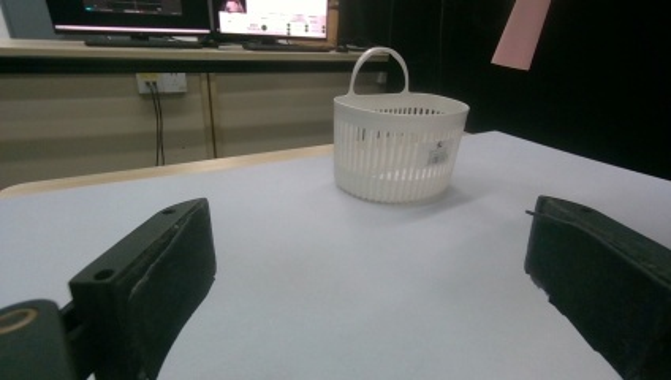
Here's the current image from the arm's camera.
Q: Would you mind estimating how wide the basket is? (Unit: m) Answer in JSON.
A: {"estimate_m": 0.139}
